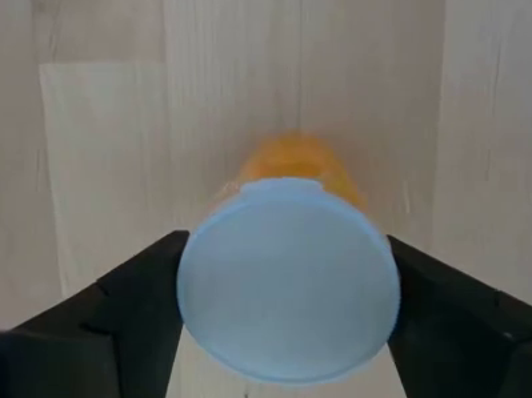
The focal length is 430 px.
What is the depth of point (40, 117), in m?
0.159
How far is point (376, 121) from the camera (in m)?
0.147
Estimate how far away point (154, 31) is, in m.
0.149
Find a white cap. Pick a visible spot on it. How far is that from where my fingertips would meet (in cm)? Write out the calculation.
Where the fingertips would meet: at (283, 255), depth ≈ 11.0 cm
White cap: at (288, 282), depth ≈ 8.6 cm
Forward = object depth − fingertip depth = 8.6 − 11.0 = -2.4 cm
Right of the fingertips ≈ -0.1 cm
Down from the fingertips ≈ 0.1 cm
Straight-line distance = √(forward² + right² + down²) = √((-2.4)² + (-0.1)² + 0.1²) = 2.4 cm
